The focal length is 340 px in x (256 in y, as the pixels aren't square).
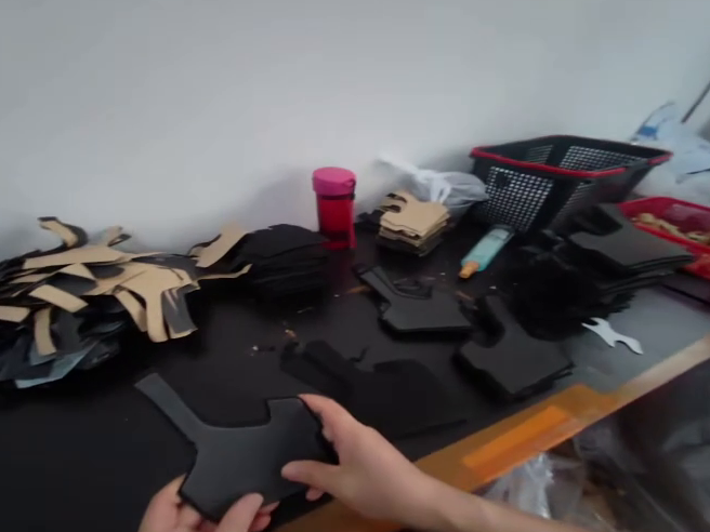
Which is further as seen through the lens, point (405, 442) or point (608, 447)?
point (608, 447)

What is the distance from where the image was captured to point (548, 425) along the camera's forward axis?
13.90 inches

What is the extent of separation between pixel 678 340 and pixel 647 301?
97 mm

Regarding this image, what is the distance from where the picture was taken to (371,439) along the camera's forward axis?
0.24m

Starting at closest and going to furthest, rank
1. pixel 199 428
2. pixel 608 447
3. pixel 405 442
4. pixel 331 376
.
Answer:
1. pixel 199 428
2. pixel 405 442
3. pixel 331 376
4. pixel 608 447

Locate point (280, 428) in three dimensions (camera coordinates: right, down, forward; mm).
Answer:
(-61, 176, 259)

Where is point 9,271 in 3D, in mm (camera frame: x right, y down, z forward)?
(-429, 8, 384)

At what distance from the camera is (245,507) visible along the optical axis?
0.701ft

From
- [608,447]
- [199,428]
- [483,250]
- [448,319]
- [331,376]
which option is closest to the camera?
[199,428]

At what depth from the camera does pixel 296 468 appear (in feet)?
0.79

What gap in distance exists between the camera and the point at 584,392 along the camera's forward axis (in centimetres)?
39.7

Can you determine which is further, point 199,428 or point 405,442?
point 405,442

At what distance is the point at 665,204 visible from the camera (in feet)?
2.62

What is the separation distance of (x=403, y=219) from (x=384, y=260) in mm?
111

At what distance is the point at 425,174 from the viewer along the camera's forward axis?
72.3 centimetres

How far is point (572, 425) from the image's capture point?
0.36 metres

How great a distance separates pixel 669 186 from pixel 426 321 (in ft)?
2.76

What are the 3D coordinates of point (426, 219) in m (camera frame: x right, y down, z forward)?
(0.130, -0.114, 0.644)

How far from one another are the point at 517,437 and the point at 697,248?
0.56m

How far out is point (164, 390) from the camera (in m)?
0.26

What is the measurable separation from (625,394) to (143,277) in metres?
0.62

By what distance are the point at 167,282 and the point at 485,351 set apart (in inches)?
17.11
